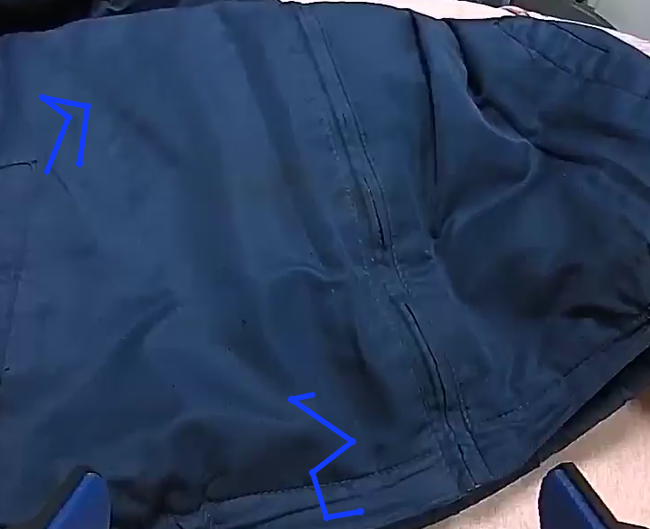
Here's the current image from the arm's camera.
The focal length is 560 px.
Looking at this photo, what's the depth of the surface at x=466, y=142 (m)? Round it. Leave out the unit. 0.24
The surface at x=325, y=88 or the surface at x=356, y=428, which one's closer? surface at x=356, y=428
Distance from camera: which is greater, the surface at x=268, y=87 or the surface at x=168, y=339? surface at x=268, y=87
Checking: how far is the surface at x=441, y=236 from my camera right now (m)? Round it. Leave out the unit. 0.23
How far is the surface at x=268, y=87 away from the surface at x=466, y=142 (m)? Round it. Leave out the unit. 0.09
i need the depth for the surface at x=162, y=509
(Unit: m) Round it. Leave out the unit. 0.17
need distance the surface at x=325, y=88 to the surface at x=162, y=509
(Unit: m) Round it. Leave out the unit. 0.19
